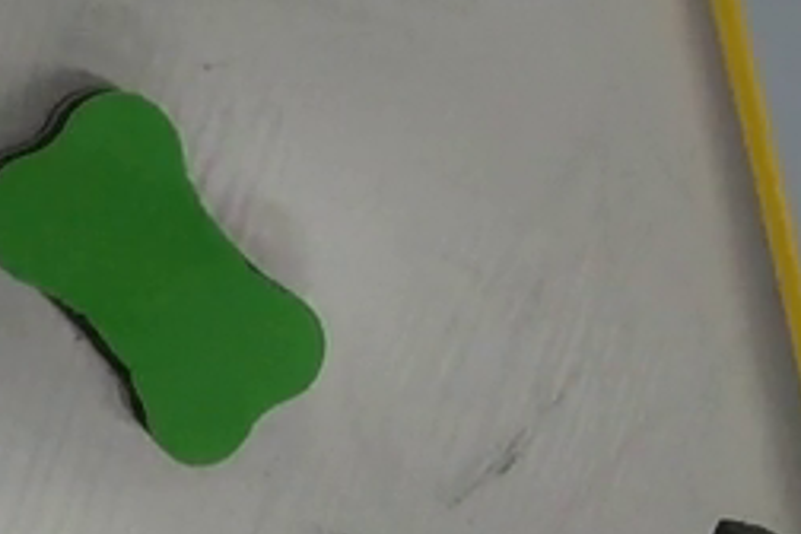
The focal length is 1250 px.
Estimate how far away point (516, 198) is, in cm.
28.3
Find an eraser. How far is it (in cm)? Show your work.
Pixel: (150, 278)
Edge pixels: (36, 138), (272, 409)
Apparent span = √((272 − 36)² + (409 − 138)²) = 359 px
Actual span ≈ 7.0 cm
Depth = focal length × actual span / apparent span = 1250 × 7.0 / 359 = 24.4 cm
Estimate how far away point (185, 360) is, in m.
0.242
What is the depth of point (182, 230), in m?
0.234
